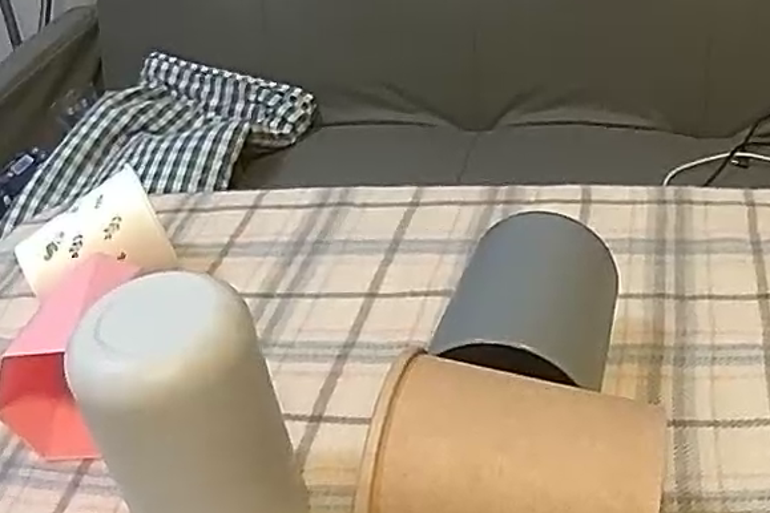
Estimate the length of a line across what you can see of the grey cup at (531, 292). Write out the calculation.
Physical span: about 6.5 cm
Edge pixels: (460, 276), (615, 311)
Span in pixels = sqrt((615 - 460)^2 + (311 - 276)^2) = 159 px
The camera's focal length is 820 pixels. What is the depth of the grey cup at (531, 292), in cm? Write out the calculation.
Distance = focal length * physical span / span in pixels = 820 * 6.5 / 159 = 33.5 cm
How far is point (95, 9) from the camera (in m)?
1.118
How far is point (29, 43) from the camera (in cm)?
105.4
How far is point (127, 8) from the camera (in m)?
1.057
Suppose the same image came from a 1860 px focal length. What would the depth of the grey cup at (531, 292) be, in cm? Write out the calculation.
Distance = focal length * physical span / span in pixels = 1860 * 6.5 / 159 = 76.0 cm
